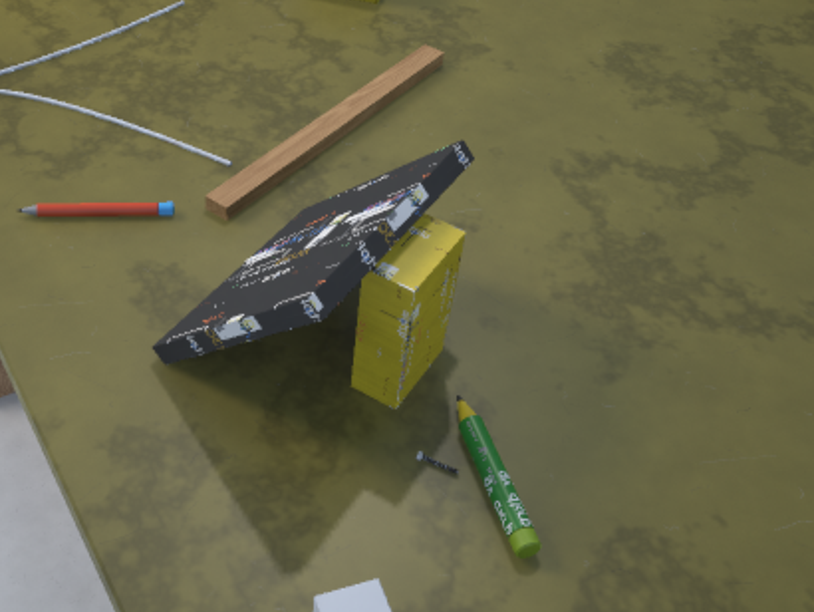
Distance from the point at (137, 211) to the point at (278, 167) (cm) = 10.9 cm
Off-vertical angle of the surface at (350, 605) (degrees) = 90°
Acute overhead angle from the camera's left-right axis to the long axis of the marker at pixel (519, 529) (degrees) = 72°
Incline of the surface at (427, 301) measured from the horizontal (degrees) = 90°
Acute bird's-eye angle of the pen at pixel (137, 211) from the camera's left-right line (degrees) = 8°
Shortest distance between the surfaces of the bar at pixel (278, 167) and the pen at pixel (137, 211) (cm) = 2.2 cm
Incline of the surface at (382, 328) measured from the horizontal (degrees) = 90°
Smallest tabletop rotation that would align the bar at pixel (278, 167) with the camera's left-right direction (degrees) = 56°
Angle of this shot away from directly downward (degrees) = 45°
